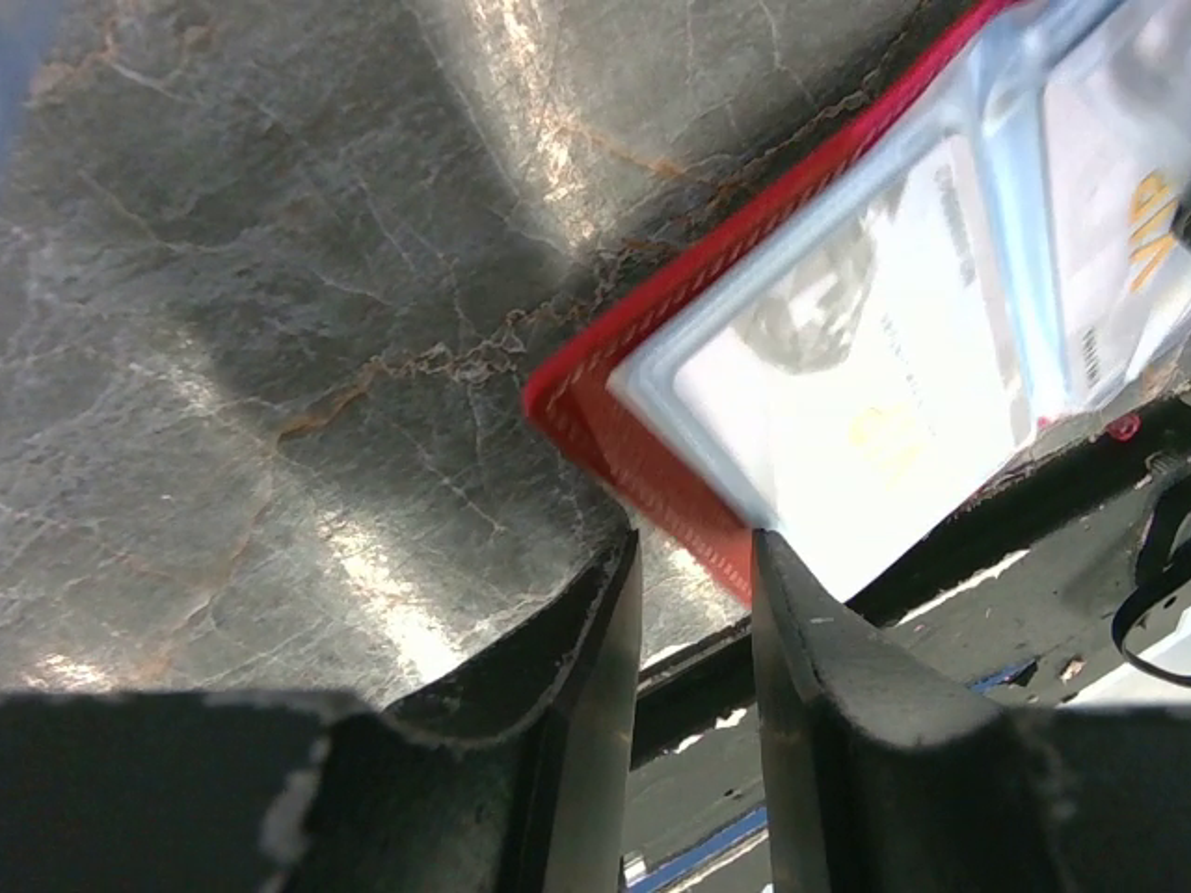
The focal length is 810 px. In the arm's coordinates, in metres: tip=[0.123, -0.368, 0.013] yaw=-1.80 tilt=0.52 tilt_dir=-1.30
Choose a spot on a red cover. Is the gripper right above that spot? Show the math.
Red cover: at (574, 408)
Where the gripper would land: (694, 549)
Error right in the image ≈ -0.020 m
Error up in the image ≈ 0.036 m
Image right, in the arm's axes = (cos(yaw), sin(yaw)) = (cos(-1.80), sin(-1.80)) = (-0.227, -0.974)
Image up, in the arm's axes = (-sin(yaw), cos(yaw)) = (0.974, -0.227)
Move = error right × image right + error up × image up = -0.020 × (-0.227, -0.974) + 0.036 × (0.974, -0.227) = (0.040, 0.011) m
Target = tip + move = (0.123, -0.368) + (0.040, 0.011) = (0.163, -0.357) m
Distance to move = √(0.040² + 0.011²) = 0.041 m
Lined up (within 0.02 m)? 0.041 ≥ 0.02, so no
